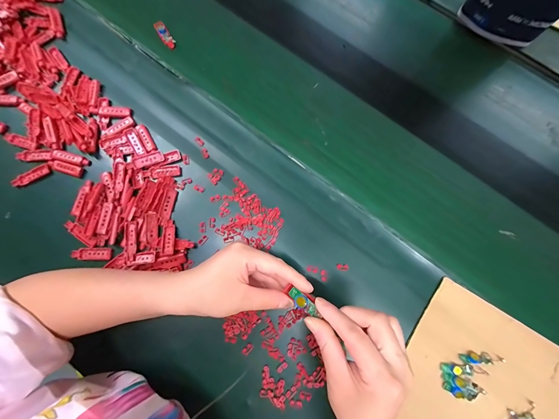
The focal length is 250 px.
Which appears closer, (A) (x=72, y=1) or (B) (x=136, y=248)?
(B) (x=136, y=248)

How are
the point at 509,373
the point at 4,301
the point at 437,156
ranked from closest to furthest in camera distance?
the point at 4,301, the point at 509,373, the point at 437,156

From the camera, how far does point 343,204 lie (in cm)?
37.2

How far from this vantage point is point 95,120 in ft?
1.280

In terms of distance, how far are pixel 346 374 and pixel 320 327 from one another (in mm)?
41

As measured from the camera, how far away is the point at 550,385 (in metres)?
0.318

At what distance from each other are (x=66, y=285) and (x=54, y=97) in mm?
309

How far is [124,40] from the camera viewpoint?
0.415 m

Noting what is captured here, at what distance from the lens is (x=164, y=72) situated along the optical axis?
405 millimetres

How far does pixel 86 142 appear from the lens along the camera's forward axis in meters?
0.375

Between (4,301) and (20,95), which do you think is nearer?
(4,301)

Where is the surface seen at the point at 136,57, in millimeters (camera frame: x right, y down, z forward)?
(-232, -248, 410)

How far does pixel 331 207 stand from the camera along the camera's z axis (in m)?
0.375

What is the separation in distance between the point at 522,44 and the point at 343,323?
1.868 ft

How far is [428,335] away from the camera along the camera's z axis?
0.333 meters

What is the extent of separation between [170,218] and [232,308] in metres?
0.186

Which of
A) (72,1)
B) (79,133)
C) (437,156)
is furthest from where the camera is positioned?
(437,156)

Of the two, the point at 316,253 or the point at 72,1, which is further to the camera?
the point at 72,1

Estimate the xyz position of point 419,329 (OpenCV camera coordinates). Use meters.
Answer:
(0.185, 0.159, 0.334)

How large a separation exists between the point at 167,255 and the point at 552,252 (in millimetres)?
887

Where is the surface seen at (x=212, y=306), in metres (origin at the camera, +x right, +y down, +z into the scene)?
(-0.065, 0.094, 0.244)

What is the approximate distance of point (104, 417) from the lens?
199 mm

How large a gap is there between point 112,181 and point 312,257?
0.316m
